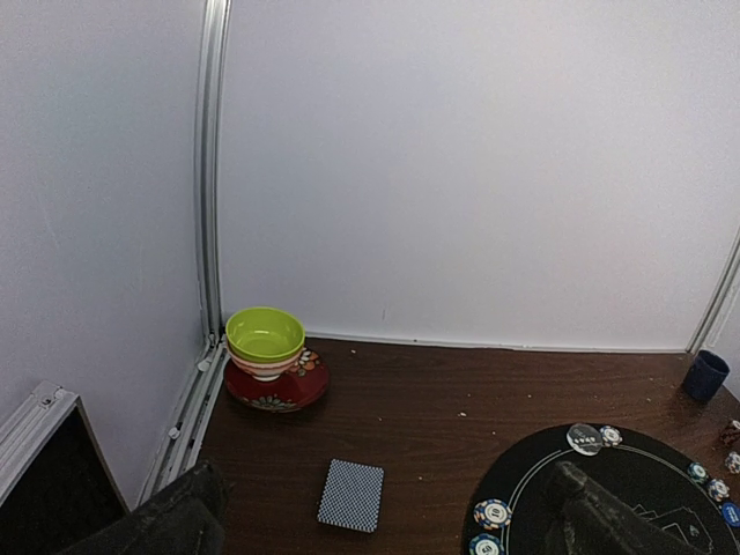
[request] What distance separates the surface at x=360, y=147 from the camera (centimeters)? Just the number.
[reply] 56.2
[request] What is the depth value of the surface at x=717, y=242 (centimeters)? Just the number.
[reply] 67.7
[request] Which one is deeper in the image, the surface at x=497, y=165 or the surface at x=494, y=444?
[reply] surface at x=497, y=165
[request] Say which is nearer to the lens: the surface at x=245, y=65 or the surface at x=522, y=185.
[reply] surface at x=245, y=65
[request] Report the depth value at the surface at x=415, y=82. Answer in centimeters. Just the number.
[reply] 52.1
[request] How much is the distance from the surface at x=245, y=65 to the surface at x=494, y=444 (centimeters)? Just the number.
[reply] 65.8
